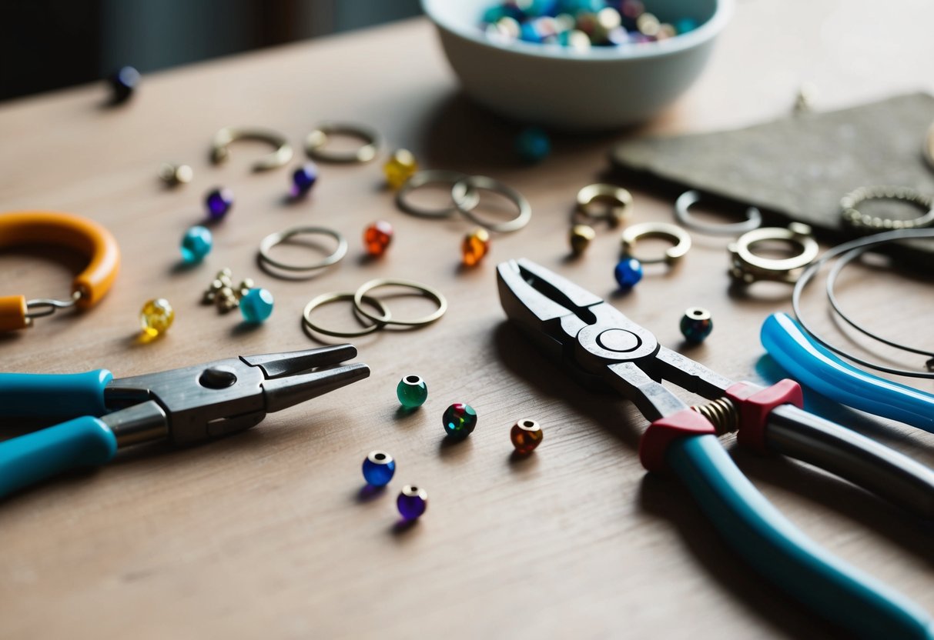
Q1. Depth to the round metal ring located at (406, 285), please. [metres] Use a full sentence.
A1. The camera is separated from the round metal ring located at (406, 285) by 0.330 m.

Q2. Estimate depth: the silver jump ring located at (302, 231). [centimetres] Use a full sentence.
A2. The z-distance from the camera to the silver jump ring located at (302, 231) is 35.1 cm.

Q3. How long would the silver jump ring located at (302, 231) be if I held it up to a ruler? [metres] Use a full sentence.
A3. End to end, the silver jump ring located at (302, 231) spans about 0.021 m.

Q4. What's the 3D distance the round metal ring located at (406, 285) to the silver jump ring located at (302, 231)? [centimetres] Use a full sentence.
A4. Taking depth into account, the round metal ring located at (406, 285) and the silver jump ring located at (302, 231) are 3.6 cm apart.

